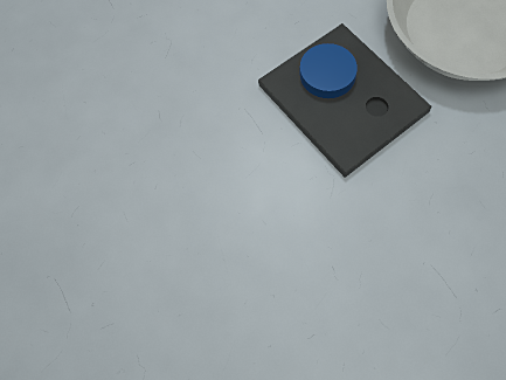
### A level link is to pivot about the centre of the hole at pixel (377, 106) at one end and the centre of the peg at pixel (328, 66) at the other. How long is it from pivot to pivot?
0.04 m

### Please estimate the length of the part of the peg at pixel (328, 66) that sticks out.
0.01 m

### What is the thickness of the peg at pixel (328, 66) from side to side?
0.04 m

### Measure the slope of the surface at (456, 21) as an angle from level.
0 degrees

